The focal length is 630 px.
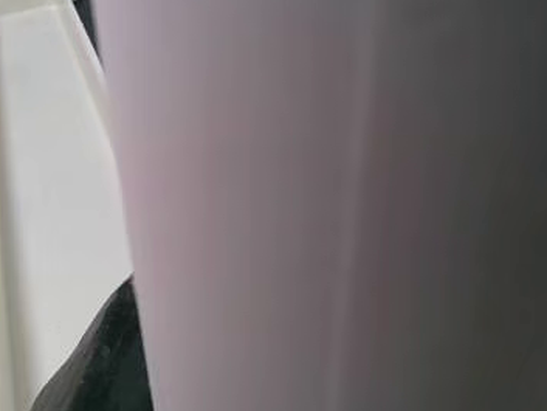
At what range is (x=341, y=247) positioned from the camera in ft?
0.161

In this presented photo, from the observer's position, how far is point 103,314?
0.074 metres

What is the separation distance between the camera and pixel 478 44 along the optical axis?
0.042 metres

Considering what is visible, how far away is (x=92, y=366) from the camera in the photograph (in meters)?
0.064

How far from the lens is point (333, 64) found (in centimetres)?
4.4

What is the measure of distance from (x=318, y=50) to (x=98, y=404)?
40mm

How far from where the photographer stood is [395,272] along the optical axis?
4.9 cm

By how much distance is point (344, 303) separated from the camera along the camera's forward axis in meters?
0.051

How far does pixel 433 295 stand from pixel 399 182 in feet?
0.034

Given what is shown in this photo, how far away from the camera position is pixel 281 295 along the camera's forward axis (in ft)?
0.170

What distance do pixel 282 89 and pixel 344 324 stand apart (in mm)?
20

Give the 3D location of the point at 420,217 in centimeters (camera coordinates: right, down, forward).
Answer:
(1.1, 0.1, 4.7)

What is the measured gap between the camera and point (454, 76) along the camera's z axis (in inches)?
1.68

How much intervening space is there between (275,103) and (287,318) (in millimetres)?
18

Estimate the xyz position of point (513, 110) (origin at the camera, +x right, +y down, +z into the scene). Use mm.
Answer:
(17, -7, 43)

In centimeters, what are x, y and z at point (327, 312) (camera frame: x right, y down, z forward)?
(0.4, 0.9, 5.2)
